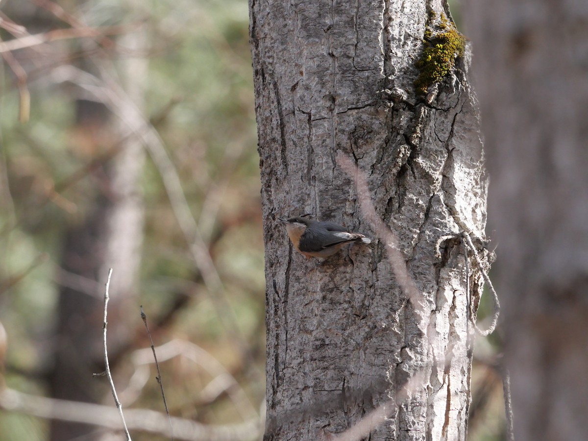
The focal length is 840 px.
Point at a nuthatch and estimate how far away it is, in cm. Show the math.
Pixel: (320, 236)
Opposite edges: (285, 229), (370, 242)
Size in pixels = √((370 - 285)² + (242 - 229)²) = 86 px
Real size ≈ 10.7 cm
Depth = focal length · real size / size in pixels = 840 · 10.7 / 86 = 104.5 cm
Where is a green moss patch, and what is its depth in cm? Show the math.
Pixel: (438, 52)
Opposite edges: (424, 94), (448, 20)
Size in pixels = √((448 - 424)² + (94 - 20)²) = 78 px
Real size ≈ 10.2 cm
Depth = focal length · real size / size in pixels = 840 · 10.2 / 78 = 109.8 cm
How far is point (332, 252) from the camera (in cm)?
106.6
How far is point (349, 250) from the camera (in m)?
1.07
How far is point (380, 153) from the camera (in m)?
1.08
